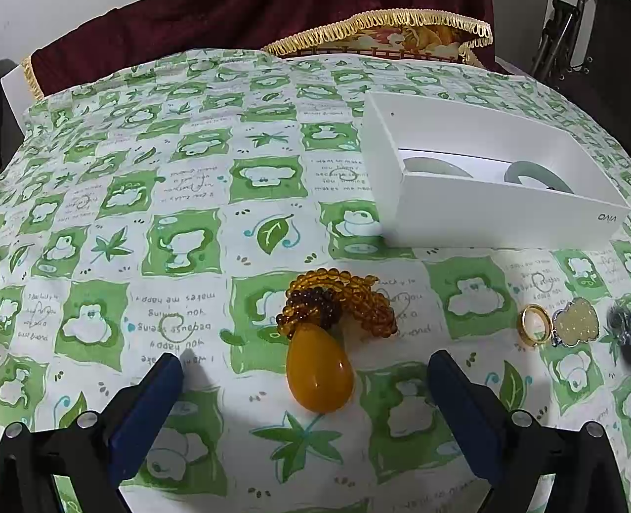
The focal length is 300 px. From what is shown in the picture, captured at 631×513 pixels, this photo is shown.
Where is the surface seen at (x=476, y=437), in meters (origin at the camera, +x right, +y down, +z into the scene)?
(0.047, 0.051, 0.066)

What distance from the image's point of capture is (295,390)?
0.097 m

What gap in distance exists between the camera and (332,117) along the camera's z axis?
0.234 metres

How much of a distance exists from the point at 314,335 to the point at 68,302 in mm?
130

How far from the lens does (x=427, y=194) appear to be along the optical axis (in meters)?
0.123

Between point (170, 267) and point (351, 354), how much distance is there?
0.093 meters

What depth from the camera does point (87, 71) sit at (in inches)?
10.82

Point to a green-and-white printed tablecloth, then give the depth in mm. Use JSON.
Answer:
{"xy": [186, 192], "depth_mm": 170}

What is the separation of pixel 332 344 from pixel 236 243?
2.82 inches

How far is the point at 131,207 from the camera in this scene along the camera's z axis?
0.163m

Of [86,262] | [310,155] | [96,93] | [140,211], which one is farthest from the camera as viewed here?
[96,93]

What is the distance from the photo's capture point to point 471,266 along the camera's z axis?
142 mm

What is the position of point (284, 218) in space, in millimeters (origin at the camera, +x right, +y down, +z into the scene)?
(-16, -20, 157)

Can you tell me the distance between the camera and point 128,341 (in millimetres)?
110

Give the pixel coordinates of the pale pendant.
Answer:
(575,326)

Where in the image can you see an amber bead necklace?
(329, 324)

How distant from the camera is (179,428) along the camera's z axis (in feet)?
0.297

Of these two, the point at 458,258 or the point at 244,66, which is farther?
the point at 244,66

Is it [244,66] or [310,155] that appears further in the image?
[244,66]

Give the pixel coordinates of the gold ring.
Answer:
(535,324)

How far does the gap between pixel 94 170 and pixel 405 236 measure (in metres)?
0.242

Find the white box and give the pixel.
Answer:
[492, 181]
